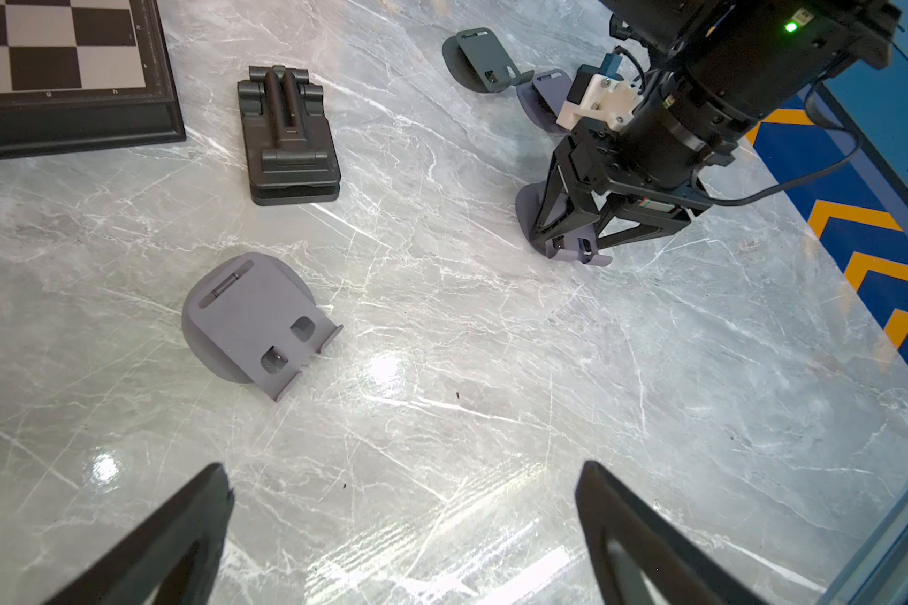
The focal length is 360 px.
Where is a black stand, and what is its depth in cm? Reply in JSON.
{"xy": [289, 135], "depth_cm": 27.2}
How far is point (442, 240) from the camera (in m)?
0.317
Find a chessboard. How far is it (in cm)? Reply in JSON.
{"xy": [14, 29], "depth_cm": 23.6}
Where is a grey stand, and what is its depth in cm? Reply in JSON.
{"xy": [542, 96], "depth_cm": 40.1}
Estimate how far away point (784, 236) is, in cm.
46.8
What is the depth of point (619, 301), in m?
0.348
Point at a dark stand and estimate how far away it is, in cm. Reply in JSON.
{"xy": [481, 60], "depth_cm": 39.4}
